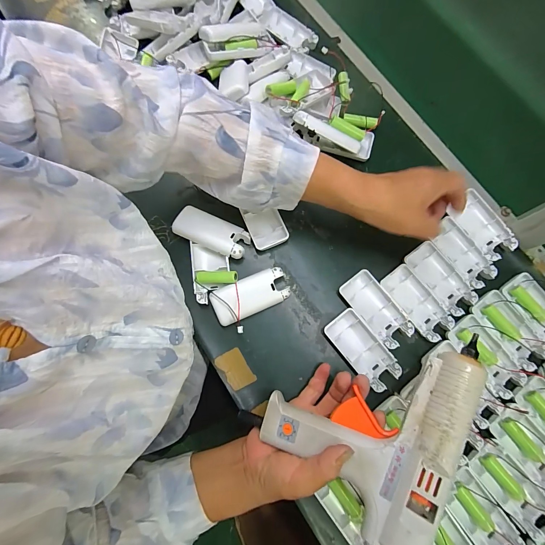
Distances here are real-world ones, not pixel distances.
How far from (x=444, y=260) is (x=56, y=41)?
0.431 meters

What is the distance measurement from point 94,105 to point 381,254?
0.328 m

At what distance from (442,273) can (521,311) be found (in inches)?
3.86

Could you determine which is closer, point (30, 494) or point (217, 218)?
point (30, 494)

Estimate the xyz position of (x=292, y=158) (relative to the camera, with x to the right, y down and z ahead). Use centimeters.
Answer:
(2.0, -11.2, 28.4)

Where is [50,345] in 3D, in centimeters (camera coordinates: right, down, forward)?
(-14.4, 4.7, 18.8)

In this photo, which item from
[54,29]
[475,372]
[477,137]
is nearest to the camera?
[54,29]

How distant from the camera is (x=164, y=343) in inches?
9.72

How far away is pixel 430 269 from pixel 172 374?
0.329 metres

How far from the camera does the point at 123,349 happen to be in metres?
0.232

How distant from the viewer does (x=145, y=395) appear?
0.810ft

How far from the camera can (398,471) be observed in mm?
243

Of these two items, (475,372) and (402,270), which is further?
(402,270)

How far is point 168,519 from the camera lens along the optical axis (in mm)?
284

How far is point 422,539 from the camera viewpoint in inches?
8.65

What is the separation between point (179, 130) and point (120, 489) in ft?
1.194

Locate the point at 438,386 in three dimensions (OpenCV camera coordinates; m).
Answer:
(0.144, 0.099, 0.253)

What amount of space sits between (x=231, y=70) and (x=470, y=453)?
0.571m

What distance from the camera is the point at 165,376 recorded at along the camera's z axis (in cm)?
25.4

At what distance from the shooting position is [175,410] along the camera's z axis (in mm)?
388

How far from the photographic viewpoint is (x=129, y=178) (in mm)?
267

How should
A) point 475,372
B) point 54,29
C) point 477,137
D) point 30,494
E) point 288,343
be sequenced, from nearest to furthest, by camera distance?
1. point 30,494
2. point 54,29
3. point 475,372
4. point 288,343
5. point 477,137

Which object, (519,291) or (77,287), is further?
(519,291)
